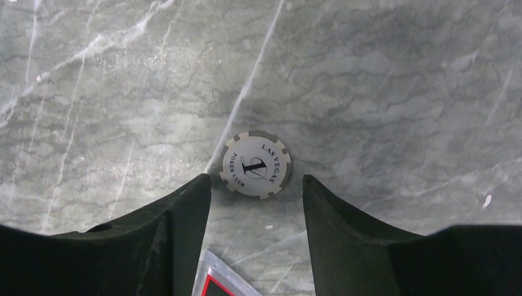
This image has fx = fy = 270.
To fit around the white poker chip near [254, 174], the fingers should spread 40mm.
The camera depth at the white poker chip near [254, 174] is 151mm.
